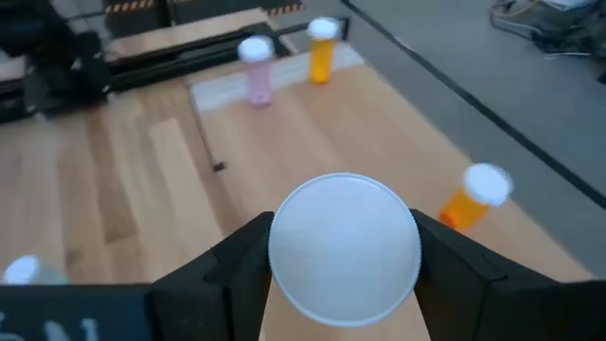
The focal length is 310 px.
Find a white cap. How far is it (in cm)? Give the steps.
Location: (346, 242)
Edges: (269, 250), (420, 250)
Span in pixels = 420 - 269 = 151 px
Actual span: about 4.3 cm
Distance from the camera = focal length * actual span / span in pixels = 310 * 4.3 / 151 = 8.8 cm
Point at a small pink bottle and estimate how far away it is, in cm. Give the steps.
Location: (256, 48)
Edges: (255, 36), (255, 105)
Span in pixels = 105 - 36 = 69 px
Actual span: about 6.4 cm
Distance from the camera = focal length * actual span / span in pixels = 310 * 6.4 / 69 = 28.8 cm
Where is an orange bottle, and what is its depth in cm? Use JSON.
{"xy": [483, 193], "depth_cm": 18.2}
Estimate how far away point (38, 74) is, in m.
0.504
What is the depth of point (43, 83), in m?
0.495
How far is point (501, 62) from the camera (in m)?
2.159
